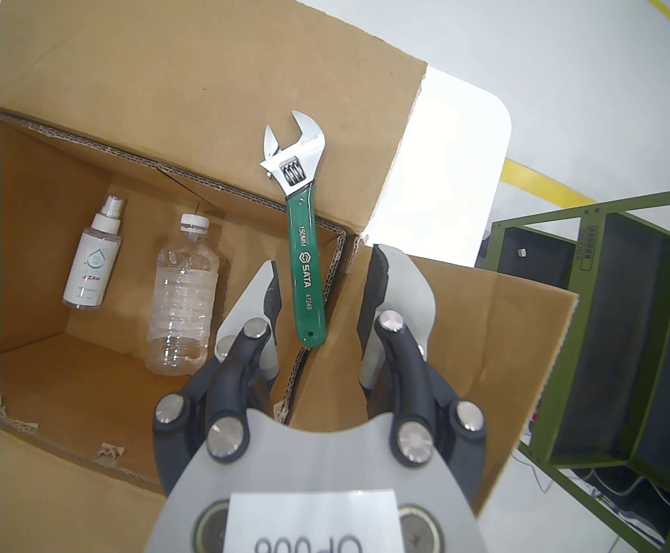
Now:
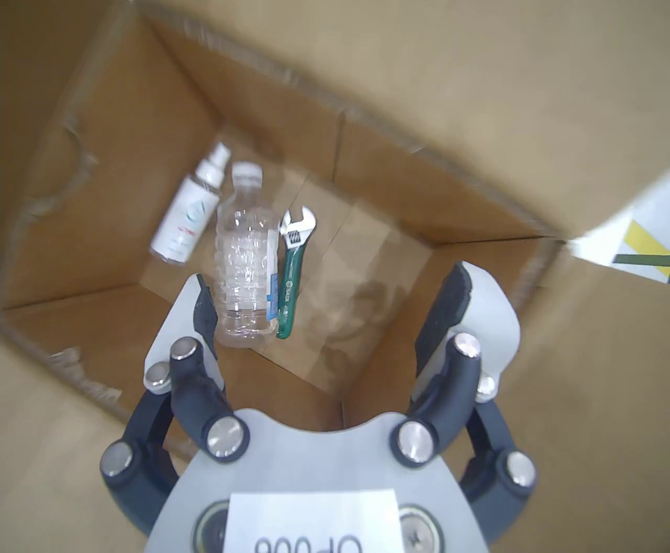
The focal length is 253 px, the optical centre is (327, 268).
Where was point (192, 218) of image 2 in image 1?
[93, 265]
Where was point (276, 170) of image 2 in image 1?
[170, 208]
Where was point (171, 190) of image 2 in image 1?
[73, 246]
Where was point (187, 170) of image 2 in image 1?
[84, 226]
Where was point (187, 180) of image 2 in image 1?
[85, 234]
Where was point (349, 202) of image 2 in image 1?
[239, 225]
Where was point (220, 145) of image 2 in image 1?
[110, 198]
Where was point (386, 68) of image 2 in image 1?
[166, 136]
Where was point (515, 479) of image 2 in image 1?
on the gripper
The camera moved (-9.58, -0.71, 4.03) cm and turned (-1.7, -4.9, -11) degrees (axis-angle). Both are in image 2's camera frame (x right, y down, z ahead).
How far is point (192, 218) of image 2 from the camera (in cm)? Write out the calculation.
Same point in image 1: (93, 265)
Lens distortion: too large to triangulate
Depth ≈ 25.9 cm
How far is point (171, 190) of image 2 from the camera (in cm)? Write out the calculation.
Same point in image 1: (73, 246)
Lens distortion: too large to triangulate
Depth ≈ 26.3 cm
